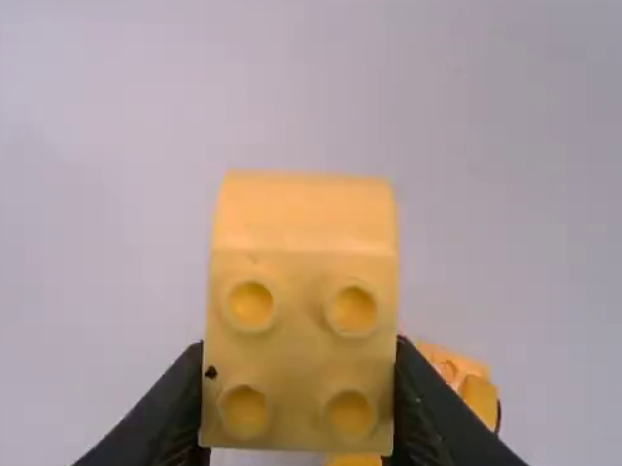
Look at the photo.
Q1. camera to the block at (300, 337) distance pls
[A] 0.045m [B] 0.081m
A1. B

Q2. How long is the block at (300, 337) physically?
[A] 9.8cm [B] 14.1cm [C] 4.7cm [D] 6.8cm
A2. C

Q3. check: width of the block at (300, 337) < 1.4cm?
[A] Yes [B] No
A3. B

